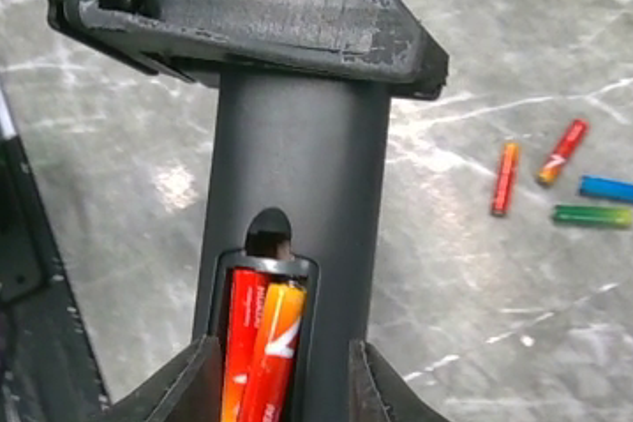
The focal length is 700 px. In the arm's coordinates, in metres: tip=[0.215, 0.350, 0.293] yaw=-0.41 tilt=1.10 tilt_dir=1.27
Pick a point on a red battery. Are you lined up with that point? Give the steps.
Red battery: pixel (275, 352)
Going straight down, the gripper lands at: (303, 364)
Error right in the image ≈ -0.007 m
Error up in the image ≈ 0.003 m
Image right, in the arm's axes = (cos(yaw), sin(yaw)) = (cos(-0.41), sin(-0.41)) = (0.917, -0.399)
Image up, in the arm's axes = (-sin(yaw), cos(yaw)) = (0.399, 0.917)
Move = error right × image right + error up × image up = -0.007 × (0.917, -0.399) + 0.003 × (0.399, 0.917) = (-0.005, 0.006) m
Goal = tip + move = (0.215, 0.350) + (-0.005, 0.006) = (0.210, 0.356) m
Distance to move = √((-0.005)² + 0.006²) = 0.008 m
Lined up (within 0.02 m)? 0.008 < 0.02, so yes
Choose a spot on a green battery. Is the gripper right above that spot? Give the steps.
Green battery: pixel (580, 216)
Going straight down, the gripper lands at: (303, 364)
Error right in the image ≈ 0.112 m
Error up in the image ≈ 0.105 m
Image right, in the arm's axes = (cos(yaw), sin(yaw)) = (cos(-0.41), sin(-0.41)) = (0.917, -0.399)
Image up, in the arm's axes = (-sin(yaw), cos(yaw)) = (0.399, 0.917)
Move = error right × image right + error up × image up = 0.112 × (0.917, -0.399) + 0.105 × (0.399, 0.917) = (0.145, 0.052) m
Goal = tip + move = (0.215, 0.350) + (0.145, 0.052) = (0.360, 0.402) m
Distance to move = √(0.145² + 0.052²) = 0.154 m
Lined up (within 0.02 m)? 0.154 ≥ 0.02, so no
